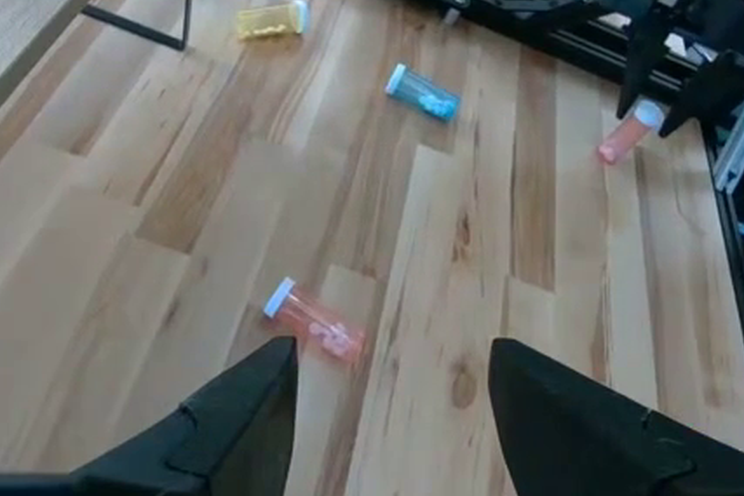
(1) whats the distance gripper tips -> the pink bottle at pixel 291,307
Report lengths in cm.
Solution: ~25.0 cm
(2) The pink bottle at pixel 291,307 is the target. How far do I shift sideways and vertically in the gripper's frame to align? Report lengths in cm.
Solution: left by 4.9 cm, down by 8.9 cm
